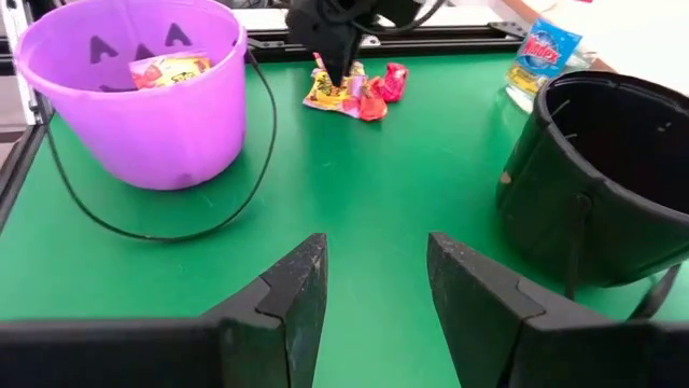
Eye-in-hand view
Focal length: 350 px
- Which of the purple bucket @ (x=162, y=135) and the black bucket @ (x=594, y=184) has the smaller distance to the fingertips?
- the black bucket
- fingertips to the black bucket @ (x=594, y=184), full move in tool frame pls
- 15.9 cm to the right, 2.2 cm down and 12.4 cm forward
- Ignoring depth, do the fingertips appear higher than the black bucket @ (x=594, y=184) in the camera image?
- no
